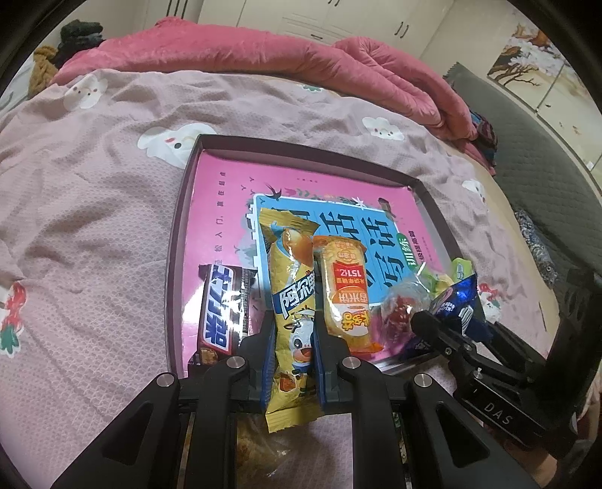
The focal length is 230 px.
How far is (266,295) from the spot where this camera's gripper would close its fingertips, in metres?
0.04

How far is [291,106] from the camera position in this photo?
304mm

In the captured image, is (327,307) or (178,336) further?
(327,307)

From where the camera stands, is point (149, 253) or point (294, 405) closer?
point (294, 405)

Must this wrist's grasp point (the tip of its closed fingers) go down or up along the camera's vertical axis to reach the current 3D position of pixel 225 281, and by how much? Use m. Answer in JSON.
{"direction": "up", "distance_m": 0.020}

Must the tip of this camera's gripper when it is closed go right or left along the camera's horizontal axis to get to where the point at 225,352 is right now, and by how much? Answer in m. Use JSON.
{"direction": "left", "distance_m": 0.039}

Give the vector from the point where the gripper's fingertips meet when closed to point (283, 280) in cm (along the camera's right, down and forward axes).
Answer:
(-0.6, -2.4, -1.9)

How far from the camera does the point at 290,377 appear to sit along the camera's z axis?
9.2cm

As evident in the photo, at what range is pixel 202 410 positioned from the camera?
52 mm

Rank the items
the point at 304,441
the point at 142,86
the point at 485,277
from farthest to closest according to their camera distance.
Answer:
the point at 485,277
the point at 142,86
the point at 304,441

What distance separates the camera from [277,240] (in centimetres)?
12.1

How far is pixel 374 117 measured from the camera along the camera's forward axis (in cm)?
38.5

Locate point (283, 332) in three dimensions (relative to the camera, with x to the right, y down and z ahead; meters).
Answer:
(-0.006, 0.033, 0.100)

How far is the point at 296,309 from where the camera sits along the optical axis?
10.5cm

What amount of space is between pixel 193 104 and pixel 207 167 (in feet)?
0.39

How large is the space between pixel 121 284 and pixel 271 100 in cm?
33.0

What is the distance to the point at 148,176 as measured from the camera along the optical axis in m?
0.16

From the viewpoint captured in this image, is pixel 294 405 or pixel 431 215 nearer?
pixel 294 405

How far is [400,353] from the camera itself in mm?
163

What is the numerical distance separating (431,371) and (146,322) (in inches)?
9.50

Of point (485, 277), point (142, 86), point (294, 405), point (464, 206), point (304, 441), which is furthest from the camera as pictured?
point (464, 206)

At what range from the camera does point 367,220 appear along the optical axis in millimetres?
243

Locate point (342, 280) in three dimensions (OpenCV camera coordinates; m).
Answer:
(0.033, 0.016, 0.163)

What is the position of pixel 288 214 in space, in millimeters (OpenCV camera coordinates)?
(-4, -24, 131)

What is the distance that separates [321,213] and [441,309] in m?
0.14

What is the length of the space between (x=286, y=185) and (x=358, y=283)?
0.13 meters

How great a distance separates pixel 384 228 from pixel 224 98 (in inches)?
11.38
